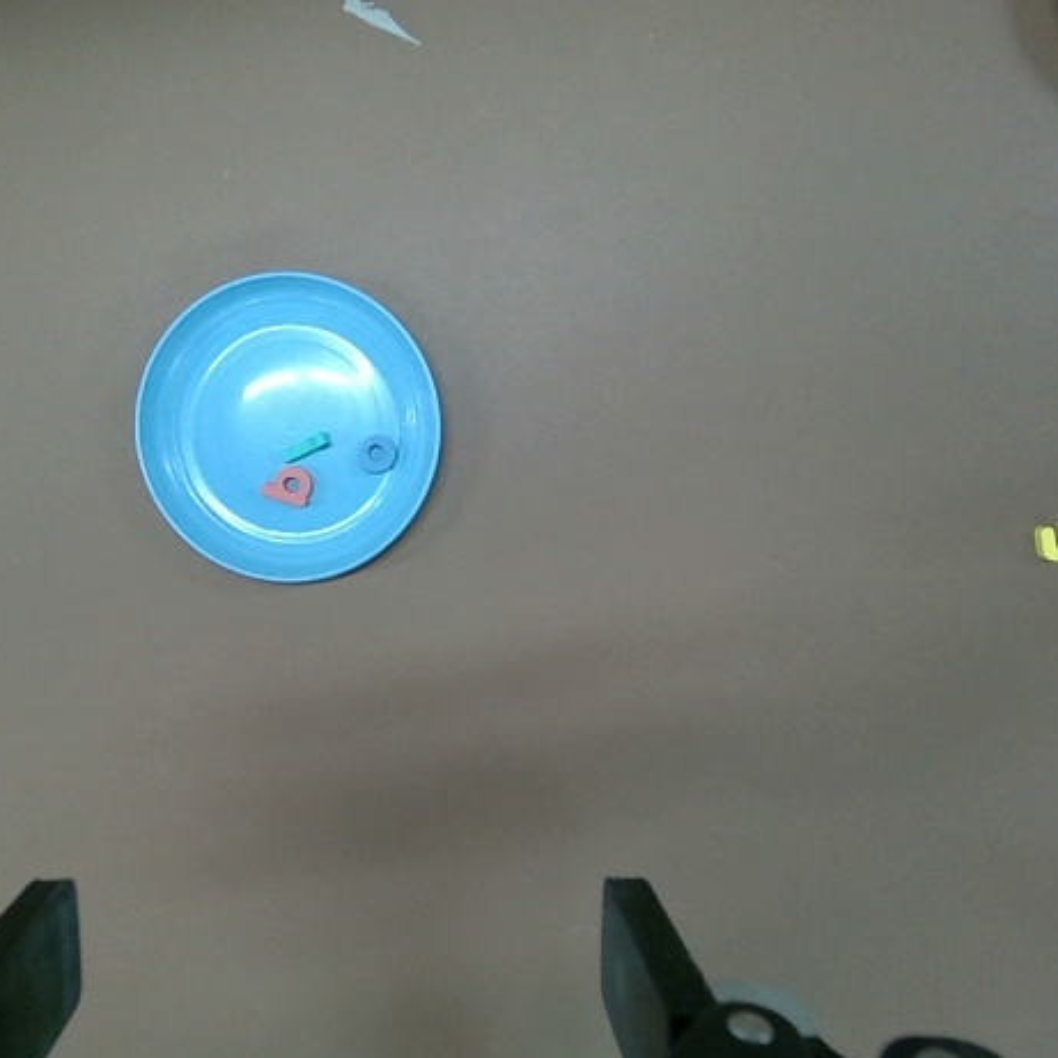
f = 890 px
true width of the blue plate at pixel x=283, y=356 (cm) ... 20
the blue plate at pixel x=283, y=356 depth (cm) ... 59
